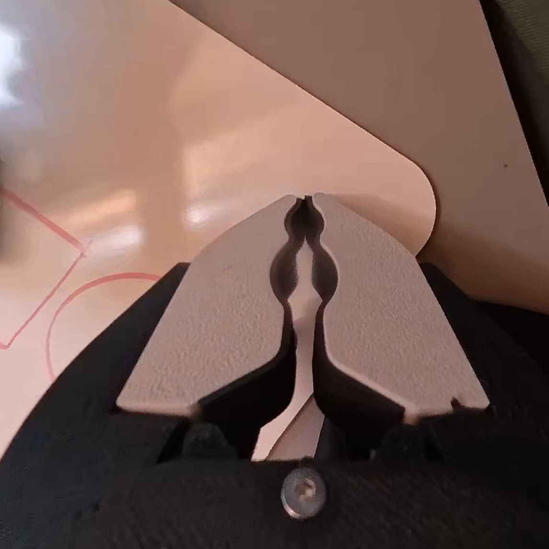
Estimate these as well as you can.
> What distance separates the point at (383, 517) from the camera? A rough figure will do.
5cm
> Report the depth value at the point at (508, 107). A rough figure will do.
12cm
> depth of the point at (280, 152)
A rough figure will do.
15cm
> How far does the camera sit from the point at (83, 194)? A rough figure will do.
17cm
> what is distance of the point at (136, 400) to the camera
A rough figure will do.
7cm
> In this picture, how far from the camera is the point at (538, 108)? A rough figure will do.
12cm
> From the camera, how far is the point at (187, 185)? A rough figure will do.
16cm
